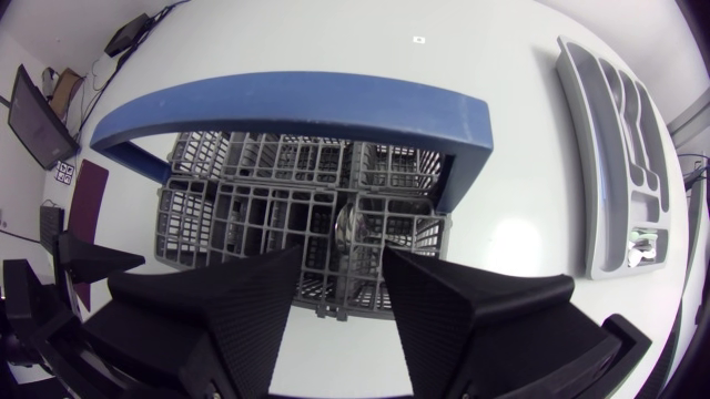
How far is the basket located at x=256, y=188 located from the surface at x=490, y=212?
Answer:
237 millimeters
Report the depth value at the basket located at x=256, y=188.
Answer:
163 millimeters
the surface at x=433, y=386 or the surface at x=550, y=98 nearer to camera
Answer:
the surface at x=433, y=386
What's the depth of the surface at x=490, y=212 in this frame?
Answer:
245 millimeters
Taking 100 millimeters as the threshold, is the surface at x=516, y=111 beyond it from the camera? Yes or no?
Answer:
yes
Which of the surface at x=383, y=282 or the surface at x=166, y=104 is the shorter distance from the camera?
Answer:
the surface at x=166, y=104
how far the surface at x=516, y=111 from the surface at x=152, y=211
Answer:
557 millimeters
